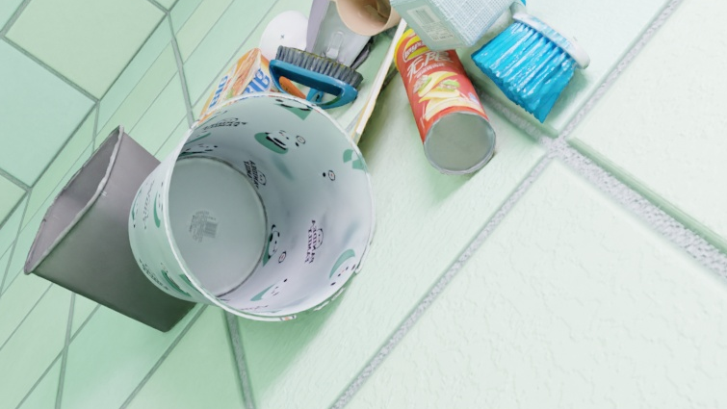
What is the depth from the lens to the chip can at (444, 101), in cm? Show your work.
Edge pixels: (407, 28), (472, 173)
Actual size parallel to the image plane ≈ 16.6 cm
Size in pixels = √((472 - 407)² + (173 - 28)²) = 159 px
Focal length ≈ 880 px
Depth = focal length × actual size / size in pixels = 880 × 16.6 / 159 = 91.9 cm
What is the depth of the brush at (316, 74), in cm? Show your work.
Edge pixels: (274, 58), (356, 98)
Actual size parallel to the image plane ≈ 12.7 cm
Size in pixels = √((356 - 274)² + (98 - 58)²) = 91 px
Depth = focal length × actual size / size in pixels = 880 × 12.7 / 91 = 122.8 cm
